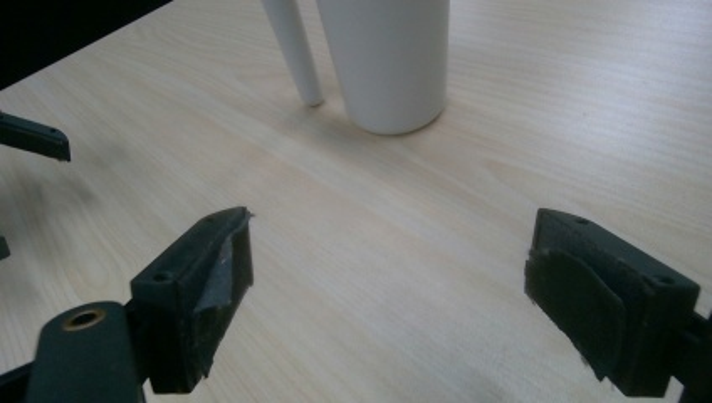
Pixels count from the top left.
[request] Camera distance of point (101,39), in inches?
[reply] Depth: 18.4in.
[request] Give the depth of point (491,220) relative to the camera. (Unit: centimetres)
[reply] Around 18.9cm.
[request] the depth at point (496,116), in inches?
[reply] About 9.4in from the camera.
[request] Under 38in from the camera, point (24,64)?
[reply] Yep.
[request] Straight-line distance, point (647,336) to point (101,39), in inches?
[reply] Approximately 23.7in.
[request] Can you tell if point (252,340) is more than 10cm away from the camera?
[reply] Yep.
